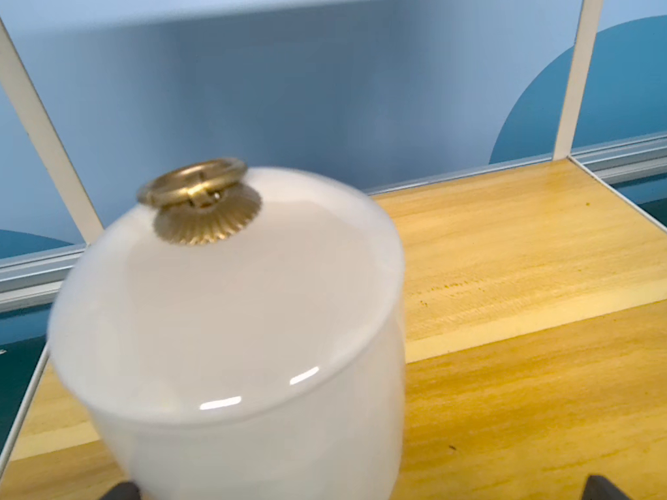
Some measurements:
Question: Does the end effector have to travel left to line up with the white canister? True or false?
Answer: true

